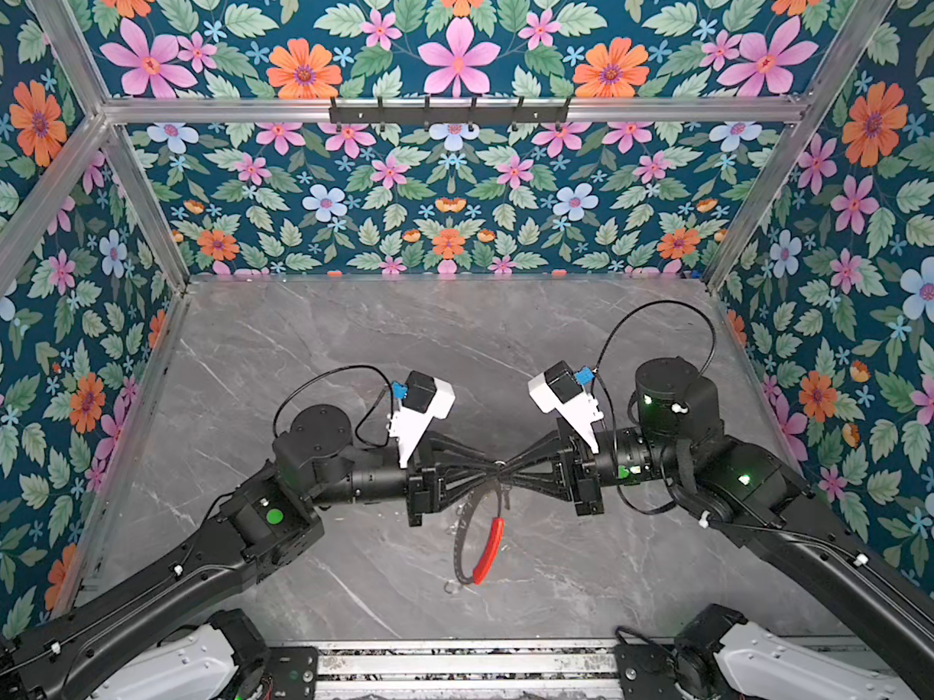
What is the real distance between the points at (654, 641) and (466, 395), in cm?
47.5
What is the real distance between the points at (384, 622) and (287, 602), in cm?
14.7
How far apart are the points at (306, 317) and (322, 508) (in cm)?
60.3
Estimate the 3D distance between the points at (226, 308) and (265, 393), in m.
0.25
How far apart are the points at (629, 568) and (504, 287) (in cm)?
60.4
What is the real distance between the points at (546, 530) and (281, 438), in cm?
54.4
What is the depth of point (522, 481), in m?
0.61
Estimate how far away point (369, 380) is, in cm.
107.2
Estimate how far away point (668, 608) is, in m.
0.81
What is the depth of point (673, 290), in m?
1.22
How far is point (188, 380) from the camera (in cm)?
107.4
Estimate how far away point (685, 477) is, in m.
0.53
